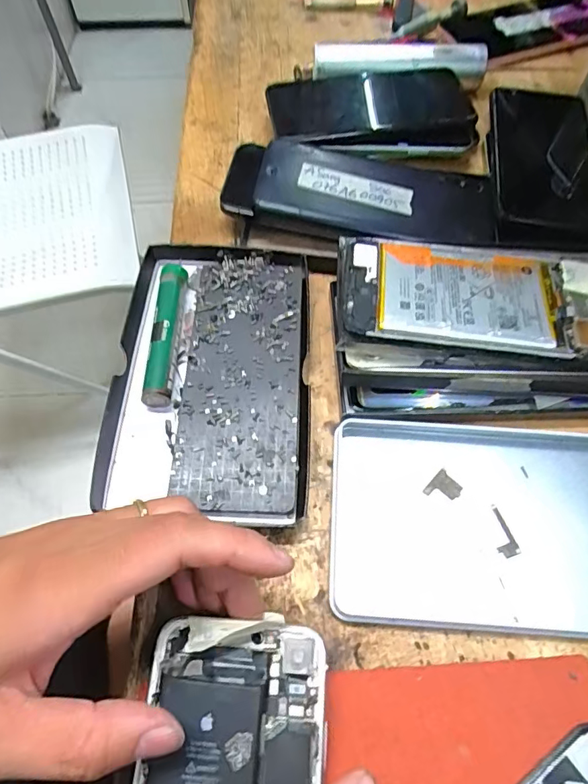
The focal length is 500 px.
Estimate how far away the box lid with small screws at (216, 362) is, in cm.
28.7
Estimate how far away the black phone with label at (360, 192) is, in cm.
33.9
